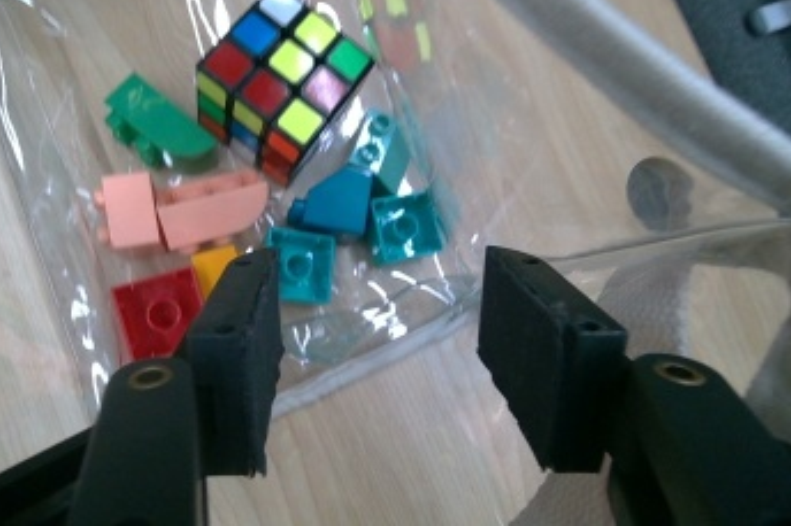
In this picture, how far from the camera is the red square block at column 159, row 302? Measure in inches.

8in

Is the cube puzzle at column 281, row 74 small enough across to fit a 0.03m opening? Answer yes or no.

no

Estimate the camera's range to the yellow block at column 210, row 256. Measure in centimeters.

21cm

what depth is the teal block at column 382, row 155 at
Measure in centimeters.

24cm

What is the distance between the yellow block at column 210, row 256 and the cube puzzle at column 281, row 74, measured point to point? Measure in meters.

0.08m

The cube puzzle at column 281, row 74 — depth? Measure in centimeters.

20cm

